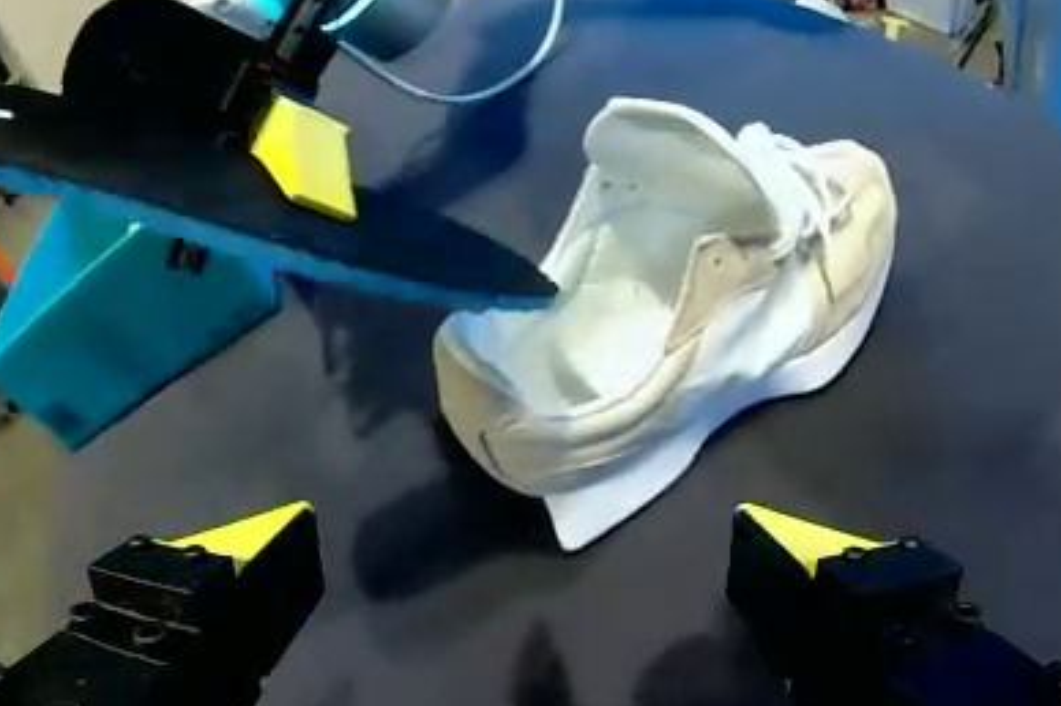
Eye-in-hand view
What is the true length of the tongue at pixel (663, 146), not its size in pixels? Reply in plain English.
The physical length of the tongue at pixel (663, 146) comes to roughly 7.6 cm.
